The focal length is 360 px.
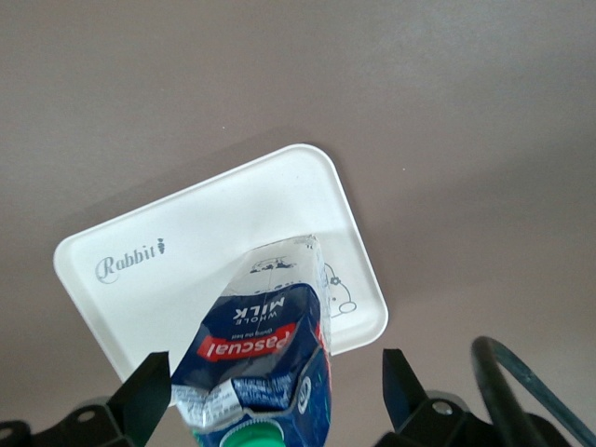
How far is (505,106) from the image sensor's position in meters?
0.318

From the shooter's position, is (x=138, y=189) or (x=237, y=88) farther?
(x=138, y=189)

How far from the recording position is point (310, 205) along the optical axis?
0.341 metres

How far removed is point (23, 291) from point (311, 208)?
1.068 feet

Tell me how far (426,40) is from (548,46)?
0.104 meters

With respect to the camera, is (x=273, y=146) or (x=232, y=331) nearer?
(x=232, y=331)

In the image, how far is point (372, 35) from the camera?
12.12 inches

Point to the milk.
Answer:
[265, 354]

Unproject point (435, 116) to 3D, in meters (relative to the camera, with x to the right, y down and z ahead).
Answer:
(0.122, -0.097, 0.323)

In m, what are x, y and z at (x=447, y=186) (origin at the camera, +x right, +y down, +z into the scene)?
(0.139, -0.036, 0.339)

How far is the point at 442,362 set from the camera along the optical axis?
0.390 m

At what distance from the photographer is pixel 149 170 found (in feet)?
1.130

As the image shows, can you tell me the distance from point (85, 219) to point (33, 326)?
14.8 centimetres

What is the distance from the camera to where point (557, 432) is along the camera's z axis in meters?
0.092

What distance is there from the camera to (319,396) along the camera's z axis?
196 mm

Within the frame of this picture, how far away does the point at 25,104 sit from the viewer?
0.335 m

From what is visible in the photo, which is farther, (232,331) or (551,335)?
(551,335)

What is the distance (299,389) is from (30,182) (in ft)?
1.136
